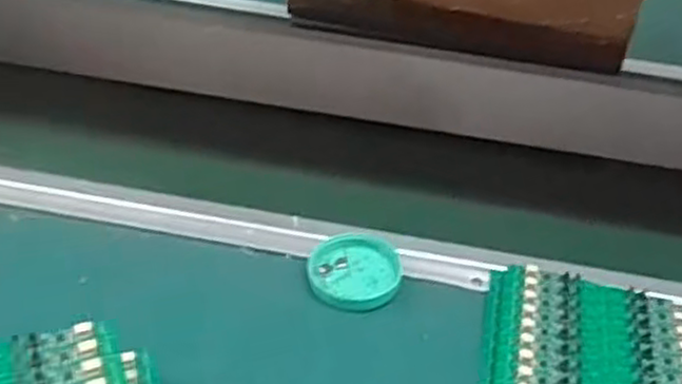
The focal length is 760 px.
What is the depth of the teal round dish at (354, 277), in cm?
55.0
